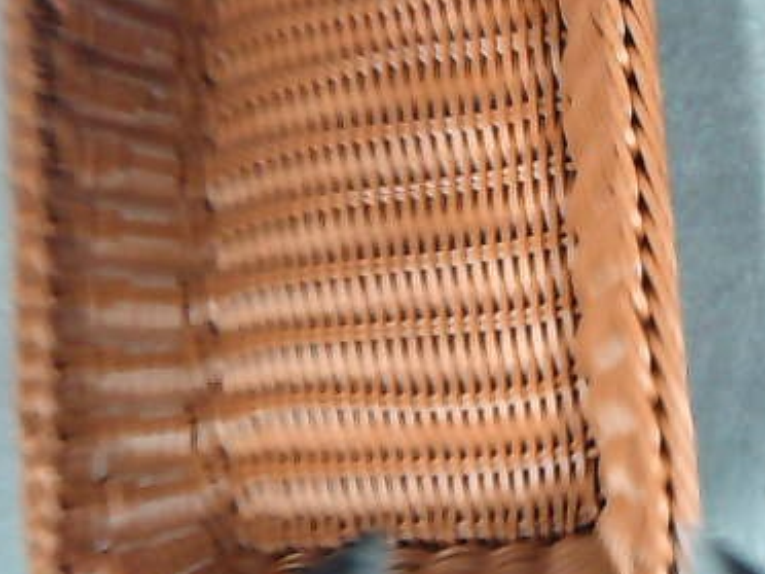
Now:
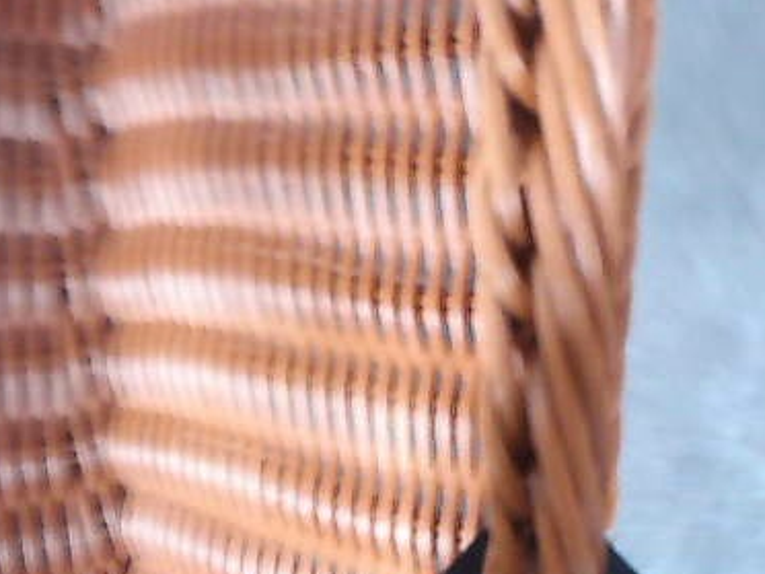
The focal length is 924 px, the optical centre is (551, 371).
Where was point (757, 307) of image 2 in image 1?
hidden
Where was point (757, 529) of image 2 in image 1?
hidden
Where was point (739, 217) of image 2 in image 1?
hidden
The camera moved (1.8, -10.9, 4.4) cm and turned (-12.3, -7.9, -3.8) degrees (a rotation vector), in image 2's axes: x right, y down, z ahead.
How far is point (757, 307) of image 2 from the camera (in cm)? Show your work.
Same point in image 1: hidden, so can't triangulate
Depth by eye ≈ 22.7 cm
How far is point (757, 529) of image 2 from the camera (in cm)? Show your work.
Same point in image 1: hidden, so can't triangulate
Depth by eye ≈ 23.8 cm
